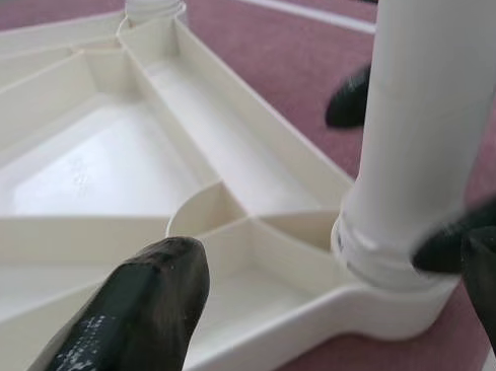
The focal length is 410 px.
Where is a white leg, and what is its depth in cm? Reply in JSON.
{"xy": [447, 13], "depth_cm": 10.5}
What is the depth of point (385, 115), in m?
0.129
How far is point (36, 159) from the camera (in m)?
0.290
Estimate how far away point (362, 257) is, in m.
0.155
